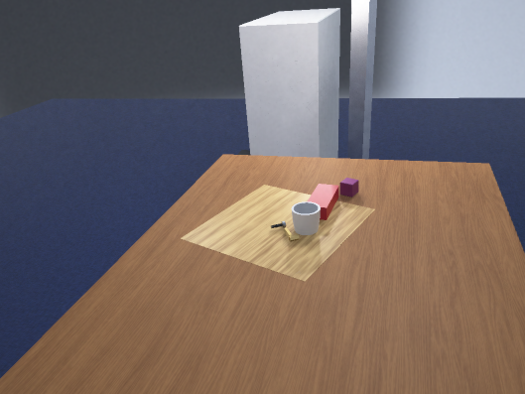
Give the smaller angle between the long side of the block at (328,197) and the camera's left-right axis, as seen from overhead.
roughly 69°
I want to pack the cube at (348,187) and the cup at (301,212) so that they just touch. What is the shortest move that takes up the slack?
roughly 0.127 m
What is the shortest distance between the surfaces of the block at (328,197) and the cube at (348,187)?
roughly 0.011 m
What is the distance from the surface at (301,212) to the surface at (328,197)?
roughly 0.075 m
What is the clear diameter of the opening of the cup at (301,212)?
roughly 0.042 m
